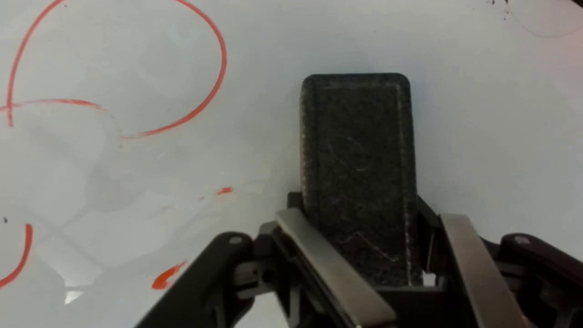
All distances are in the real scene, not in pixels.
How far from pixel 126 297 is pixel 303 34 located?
0.540 feet

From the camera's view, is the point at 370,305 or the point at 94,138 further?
the point at 94,138

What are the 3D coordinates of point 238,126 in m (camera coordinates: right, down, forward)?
(-0.029, -0.021, 0.178)

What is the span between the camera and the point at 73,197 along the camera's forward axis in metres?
0.17

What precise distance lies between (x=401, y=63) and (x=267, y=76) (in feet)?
0.24

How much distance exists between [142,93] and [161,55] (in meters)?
0.02

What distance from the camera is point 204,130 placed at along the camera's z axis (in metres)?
0.18

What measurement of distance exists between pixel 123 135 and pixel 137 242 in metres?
0.06

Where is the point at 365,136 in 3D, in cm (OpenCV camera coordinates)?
(3.0, -1.2, 14.1)

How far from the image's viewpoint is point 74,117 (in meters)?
0.18

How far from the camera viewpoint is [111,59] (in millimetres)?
183

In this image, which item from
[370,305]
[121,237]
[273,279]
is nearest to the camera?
[370,305]

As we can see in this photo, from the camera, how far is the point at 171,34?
0.605 feet

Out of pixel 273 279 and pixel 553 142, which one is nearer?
pixel 273 279

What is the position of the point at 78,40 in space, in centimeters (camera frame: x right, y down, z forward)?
(-11.8, -6.9, 18.4)

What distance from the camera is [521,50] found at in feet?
0.61

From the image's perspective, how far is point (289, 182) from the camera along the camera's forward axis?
17.4cm

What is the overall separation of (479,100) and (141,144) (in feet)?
0.60

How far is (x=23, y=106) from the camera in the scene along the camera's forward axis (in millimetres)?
179

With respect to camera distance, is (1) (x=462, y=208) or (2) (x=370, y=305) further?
(1) (x=462, y=208)

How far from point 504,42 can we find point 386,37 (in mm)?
66

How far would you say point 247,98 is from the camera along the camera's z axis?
0.590ft

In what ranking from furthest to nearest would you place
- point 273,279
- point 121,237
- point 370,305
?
point 121,237 > point 273,279 > point 370,305
